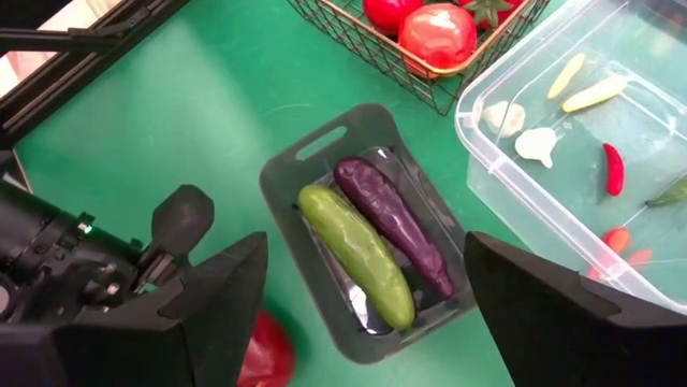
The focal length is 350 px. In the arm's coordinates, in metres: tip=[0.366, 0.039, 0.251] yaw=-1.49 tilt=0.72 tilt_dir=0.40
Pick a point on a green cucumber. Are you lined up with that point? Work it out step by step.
Green cucumber: pixel (351, 238)
Going straight down, the gripper lands at: (422, 288)
Gap right in the image ≈ -0.060 m
Gap up in the image ≈ 0.044 m
Image right, in the arm's axes = (cos(yaw), sin(yaw)) = (cos(-1.49), sin(-1.49)) = (0.081, -0.997)
Image up, in the arm's axes = (-sin(yaw), cos(yaw)) = (0.997, 0.081)
Move = gap right · image right + gap up · image up = -0.060 · (0.081, -0.997) + 0.044 · (0.997, 0.081) = (0.039, 0.063) m
Target = tip + move = (0.366, 0.039) + (0.039, 0.063) = (0.405, 0.102) m
Length of the move = √(0.039² + 0.063²) = 0.074 m
Lined up (within 0.02 m)? 0.074 ≥ 0.02, so no
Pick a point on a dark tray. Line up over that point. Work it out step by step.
Dark tray: pixel (366, 339)
Going straight down, the gripper lands at: (422, 288)
Gap right in the image ≈ -0.053 m
Gap up in the image ≈ -0.045 m
Image right, in the arm's axes = (cos(yaw), sin(yaw)) = (cos(-1.49), sin(-1.49)) = (0.081, -0.997)
Image up, in the arm's axes = (-sin(yaw), cos(yaw)) = (0.997, 0.081)
Move = gap right · image right + gap up · image up = -0.053 · (0.081, -0.997) + (-0.045) · (0.997, 0.081) = (-0.049, 0.049) m
Target = tip + move = (0.366, 0.039) + (-0.049, 0.049) = (0.317, 0.088) m
Length of the move = √((-0.049)² + 0.049²) = 0.069 m
Lined up already (within 0.02 m)? 0.069 ≥ 0.02, so no
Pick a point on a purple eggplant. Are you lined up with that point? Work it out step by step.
Purple eggplant: pixel (370, 191)
Going straight down, the gripper lands at: (422, 288)
Gap right in the image ≈ -0.042 m
Gap up in the image ≈ 0.090 m
Image right, in the arm's axes = (cos(yaw), sin(yaw)) = (cos(-1.49), sin(-1.49)) = (0.081, -0.997)
Image up, in the arm's axes = (-sin(yaw), cos(yaw)) = (0.997, 0.081)
Move = gap right · image right + gap up · image up = -0.042 · (0.081, -0.997) + 0.090 · (0.997, 0.081) = (0.086, 0.049) m
Target = tip + move = (0.366, 0.039) + (0.086, 0.049) = (0.452, 0.088) m
Length of the move = √(0.086² + 0.049²) = 0.099 m
Lined up (within 0.02 m)? 0.099 ≥ 0.02, so no
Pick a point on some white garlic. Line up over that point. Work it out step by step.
White garlic: pixel (535, 143)
Going straight down, the gripper lands at: (422, 288)
Gap right in the image ≈ 0.117 m
Gap up in the image ≈ 0.136 m
Image right, in the arm's axes = (cos(yaw), sin(yaw)) = (cos(-1.49), sin(-1.49)) = (0.081, -0.997)
Image up, in the arm's axes = (-sin(yaw), cos(yaw)) = (0.997, 0.081)
Move = gap right · image right + gap up · image up = 0.117 · (0.081, -0.997) + 0.136 · (0.997, 0.081) = (0.145, -0.106) m
Target = tip + move = (0.366, 0.039) + (0.145, -0.106) = (0.511, -0.067) m
Length of the move = √(0.145² + (-0.106)²) = 0.180 m
Lined up already (within 0.02 m)? 0.180 ≥ 0.02, so no
